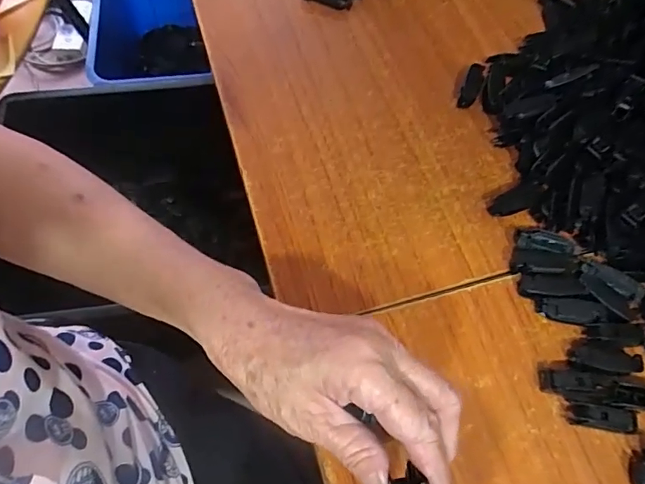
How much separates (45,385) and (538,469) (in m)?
0.327

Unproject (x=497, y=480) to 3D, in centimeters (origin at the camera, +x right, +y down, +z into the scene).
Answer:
(11.9, 16.3, 32.5)

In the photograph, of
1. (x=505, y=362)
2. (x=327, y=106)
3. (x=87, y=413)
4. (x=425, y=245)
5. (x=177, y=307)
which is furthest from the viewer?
(x=327, y=106)

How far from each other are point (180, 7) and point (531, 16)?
871 mm

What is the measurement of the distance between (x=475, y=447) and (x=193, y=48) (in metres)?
1.109

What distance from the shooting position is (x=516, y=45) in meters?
0.505

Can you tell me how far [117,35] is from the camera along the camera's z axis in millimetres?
1125

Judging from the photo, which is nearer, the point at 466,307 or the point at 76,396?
the point at 76,396

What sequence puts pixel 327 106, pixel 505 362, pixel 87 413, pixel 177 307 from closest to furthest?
pixel 177 307
pixel 87 413
pixel 505 362
pixel 327 106

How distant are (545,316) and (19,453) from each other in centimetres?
35.9

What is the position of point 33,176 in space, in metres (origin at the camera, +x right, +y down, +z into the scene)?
(-0.171, -0.039, 0.281)

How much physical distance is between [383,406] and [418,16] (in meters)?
0.460

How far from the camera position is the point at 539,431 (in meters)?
0.338

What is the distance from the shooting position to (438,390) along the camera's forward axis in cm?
22.2

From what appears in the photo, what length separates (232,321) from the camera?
0.796ft

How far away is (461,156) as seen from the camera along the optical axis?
0.439 meters

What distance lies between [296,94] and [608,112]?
28.0 cm

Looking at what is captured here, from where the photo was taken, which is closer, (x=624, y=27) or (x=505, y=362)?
(x=505, y=362)

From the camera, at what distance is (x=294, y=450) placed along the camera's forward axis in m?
0.410

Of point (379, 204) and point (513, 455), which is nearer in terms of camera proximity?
point (513, 455)

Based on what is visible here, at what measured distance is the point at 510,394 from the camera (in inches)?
13.68

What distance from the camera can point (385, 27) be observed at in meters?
0.514

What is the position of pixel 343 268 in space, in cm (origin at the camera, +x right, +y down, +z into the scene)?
(1.7, 2.1, 38.5)
